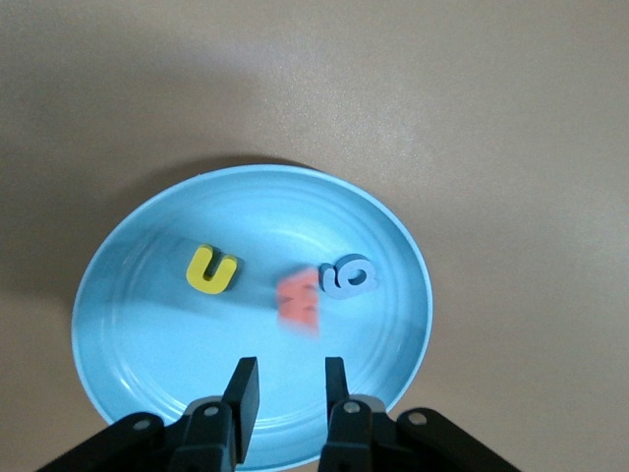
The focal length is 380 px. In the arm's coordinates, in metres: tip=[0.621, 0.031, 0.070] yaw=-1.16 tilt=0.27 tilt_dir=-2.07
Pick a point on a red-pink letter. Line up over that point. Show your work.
Red-pink letter: pixel (299, 299)
Where the gripper would land: (278, 302)
Error right in the image ~ 0.012 m
Error up in the image ~ 0.001 m
Image right, in the arm's axes = (cos(yaw), sin(yaw)) = (cos(-1.16), sin(-1.16)) = (0.399, -0.917)
Image up, in the arm's axes = (-sin(yaw), cos(yaw)) = (0.917, 0.399)
Move = error right * image right + error up * image up = 0.012 * (0.399, -0.917) + 0.001 * (0.917, 0.399) = (0.006, -0.011) m
New position = tip + move = (0.621, 0.031) + (0.006, -0.011) = (0.627, 0.020) m
Length of the move = sqrt(0.006**2 + (-0.011)**2) = 0.013 m
Lined up already (within 0.02 m)? 0.013 < 0.02, so yes
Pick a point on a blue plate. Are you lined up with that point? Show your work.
Blue plate: pixel (119, 325)
Where the gripper would land: (278, 302)
Error right in the image ~ -0.088 m
Error up in the image ~ -0.001 m
Image right, in the arm's axes = (cos(yaw), sin(yaw)) = (cos(-1.16), sin(-1.16)) = (0.399, -0.917)
Image up, in the arm's axes = (-sin(yaw), cos(yaw)) = (0.917, 0.399)
Move = error right * image right + error up * image up = -0.088 * (0.399, -0.917) + (-0.001) * (0.917, 0.399) = (-0.036, 0.080) m
New position = tip + move = (0.621, 0.031) + (-0.036, 0.080) = (0.585, 0.111) m
Length of the move = sqrt((-0.036)**2 + 0.080**2) = 0.088 m
Lined up (within 0.02 m)? 0.088 >= 0.02, so no
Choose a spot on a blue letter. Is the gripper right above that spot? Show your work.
Blue letter: pixel (348, 278)
Where the gripper would land: (278, 302)
Error right in the image ~ 0.042 m
Error up in the image ~ 0.013 m
Image right, in the arm's axes = (cos(yaw), sin(yaw)) = (cos(-1.16), sin(-1.16)) = (0.399, -0.917)
Image up, in the arm's axes = (-sin(yaw), cos(yaw)) = (0.917, 0.399)
Move = error right * image right + error up * image up = 0.042 * (0.399, -0.917) + 0.013 * (0.917, 0.399) = (0.029, -0.033) m
New position = tip + move = (0.621, 0.031) + (0.029, -0.033) = (0.650, -0.002) m
Length of the move = sqrt(0.029**2 + (-0.033)**2) = 0.044 m
Lined up (within 0.02 m)? 0.044 >= 0.02, so no
